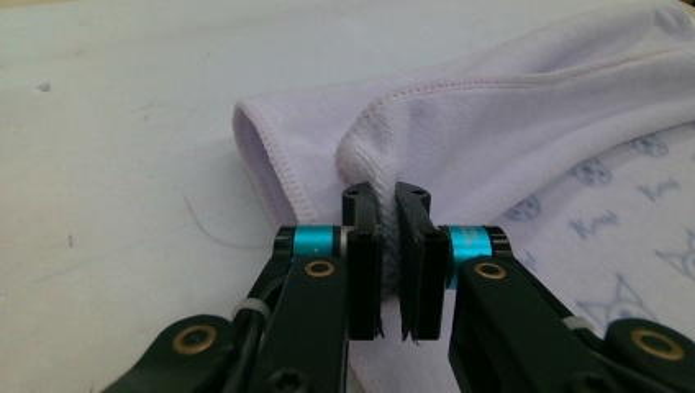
**Question:** At what distance from the camera does the point at x=356, y=25 appear? A rough figure will do.
**Answer:** 256 mm

**Question:** How much distance separates the camera from the point at x=141, y=46? A rough figure will do.
**Answer:** 214 mm

**Question:** The point at x=422, y=102 is less than 200 mm from camera, true?
**Answer:** Yep

**Question:** Say the depth of the point at x=190, y=167. A rough figure will do.
**Answer:** 161 mm

